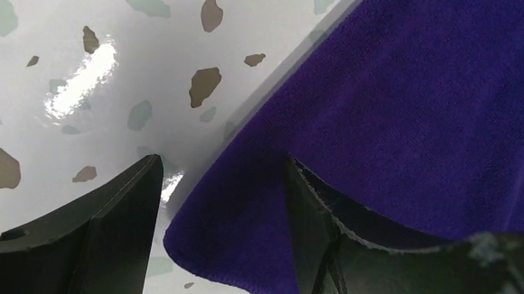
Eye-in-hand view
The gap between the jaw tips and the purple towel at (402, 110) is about 8.4 centimetres.
